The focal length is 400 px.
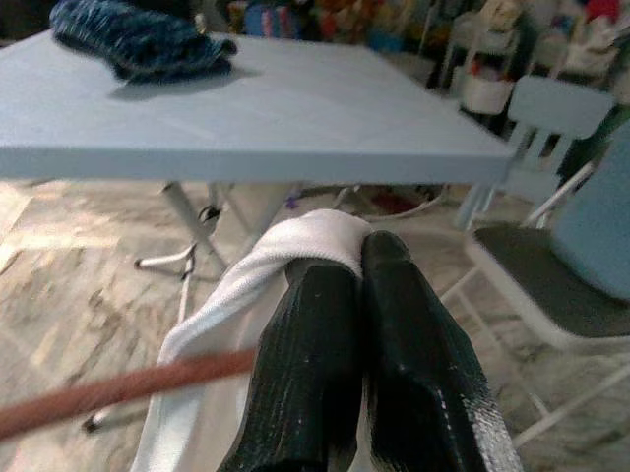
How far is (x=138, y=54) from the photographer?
0.579 meters

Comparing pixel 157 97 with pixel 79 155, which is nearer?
pixel 79 155

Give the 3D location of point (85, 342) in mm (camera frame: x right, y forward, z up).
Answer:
(-592, 1027, -288)

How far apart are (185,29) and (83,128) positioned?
0.276 meters

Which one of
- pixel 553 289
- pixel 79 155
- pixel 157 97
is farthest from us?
pixel 553 289

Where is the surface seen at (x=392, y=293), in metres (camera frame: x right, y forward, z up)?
(0.013, 0.069, -0.011)

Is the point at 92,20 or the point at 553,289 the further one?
the point at 553,289

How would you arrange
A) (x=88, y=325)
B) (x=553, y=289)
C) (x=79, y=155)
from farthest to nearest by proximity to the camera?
(x=88, y=325)
(x=553, y=289)
(x=79, y=155)

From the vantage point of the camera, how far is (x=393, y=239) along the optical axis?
0.089 metres

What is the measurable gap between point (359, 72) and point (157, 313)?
0.835 meters

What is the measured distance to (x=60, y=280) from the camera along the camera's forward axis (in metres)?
1.182

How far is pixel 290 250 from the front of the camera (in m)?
0.084

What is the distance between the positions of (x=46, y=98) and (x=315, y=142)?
1.186ft

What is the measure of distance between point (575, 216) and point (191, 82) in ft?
2.862

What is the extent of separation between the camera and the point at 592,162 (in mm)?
951

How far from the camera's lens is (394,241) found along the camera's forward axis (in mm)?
88

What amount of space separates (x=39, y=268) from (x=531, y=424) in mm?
1434

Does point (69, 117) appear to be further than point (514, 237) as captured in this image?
No

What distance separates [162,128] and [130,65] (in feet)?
0.524

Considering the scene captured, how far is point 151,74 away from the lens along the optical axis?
2.022ft

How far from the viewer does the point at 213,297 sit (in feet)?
0.301

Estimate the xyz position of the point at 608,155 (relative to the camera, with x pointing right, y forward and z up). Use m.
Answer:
(0.667, 0.904, 0.170)

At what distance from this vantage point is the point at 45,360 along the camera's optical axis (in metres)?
0.979
